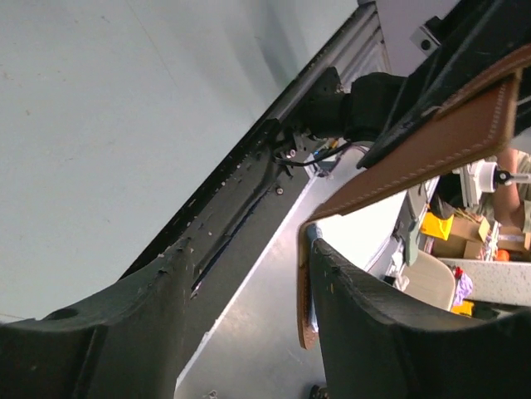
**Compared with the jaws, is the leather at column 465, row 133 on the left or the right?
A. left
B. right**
B.

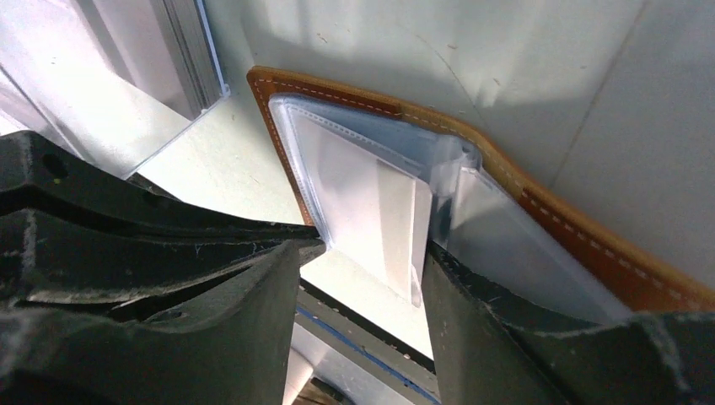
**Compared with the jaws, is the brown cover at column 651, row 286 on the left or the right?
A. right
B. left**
A.

